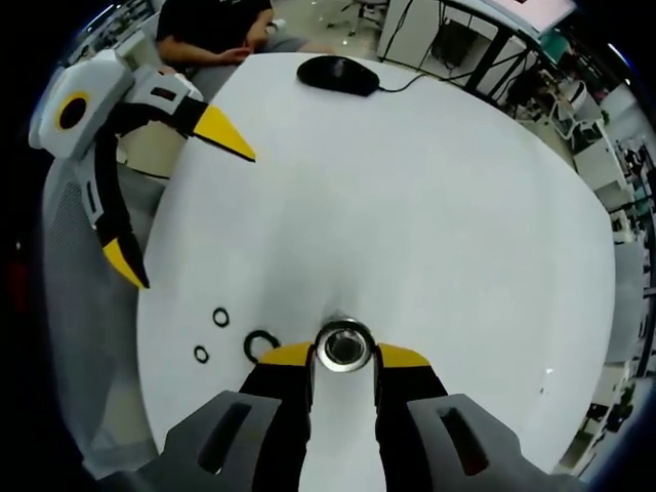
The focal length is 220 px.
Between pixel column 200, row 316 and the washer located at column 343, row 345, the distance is 5.6 inches.
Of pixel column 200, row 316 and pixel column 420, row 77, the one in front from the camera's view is pixel column 200, row 316.
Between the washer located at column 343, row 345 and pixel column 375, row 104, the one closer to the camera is the washer located at column 343, row 345.
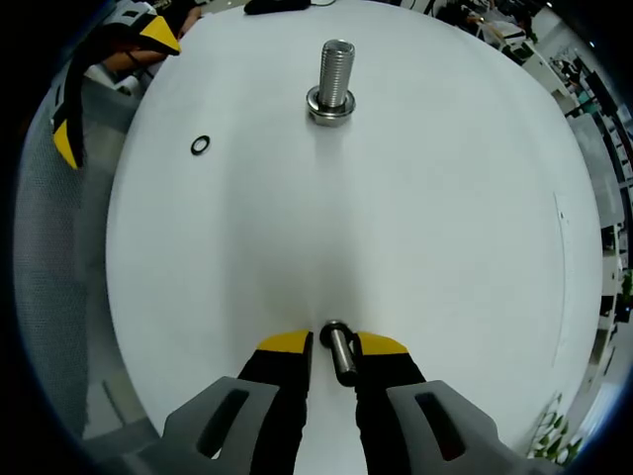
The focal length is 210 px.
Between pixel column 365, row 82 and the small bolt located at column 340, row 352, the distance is 8.4 inches.
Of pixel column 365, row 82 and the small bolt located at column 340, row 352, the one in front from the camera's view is the small bolt located at column 340, row 352.
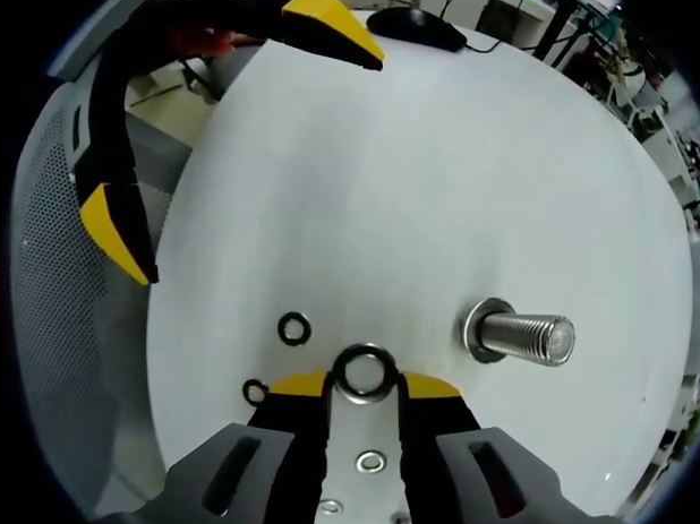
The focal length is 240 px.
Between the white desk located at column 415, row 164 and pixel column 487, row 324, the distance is 4.1 inches.
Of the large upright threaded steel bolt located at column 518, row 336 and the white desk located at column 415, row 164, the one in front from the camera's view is the large upright threaded steel bolt.
